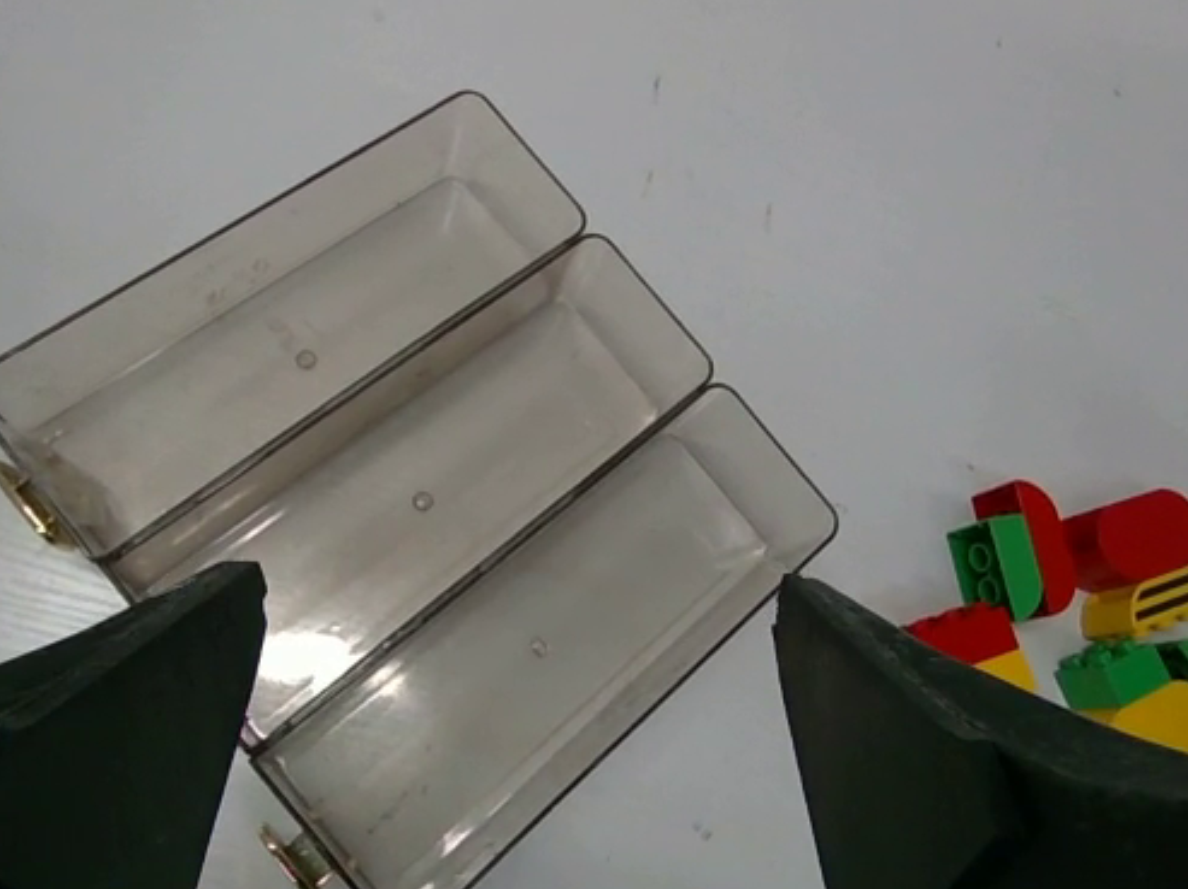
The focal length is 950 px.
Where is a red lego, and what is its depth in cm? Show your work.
Position in the image: (1025, 499)
Endpoints: (1000, 484), (1069, 605)
Apparent size = sqrt((1069 - 1000)**2 + (605 - 484)**2) = 139 px
True size ~ 6.2 cm
Distance from the camera = focal length * true size / apparent size = 950 * 6.2 / 139 = 42.4 cm
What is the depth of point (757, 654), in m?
0.414
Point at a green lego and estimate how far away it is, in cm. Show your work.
Position in the image: (994, 550)
Endpoints: (984, 522), (1007, 608)
Apparent size = sqrt((1007 - 984)**2 + (608 - 522)**2) = 89 px
True size ~ 4.1 cm
Distance from the camera = focal length * true size / apparent size = 950 * 4.1 / 89 = 43.8 cm
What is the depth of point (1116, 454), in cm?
48.7
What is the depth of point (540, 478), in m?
0.411
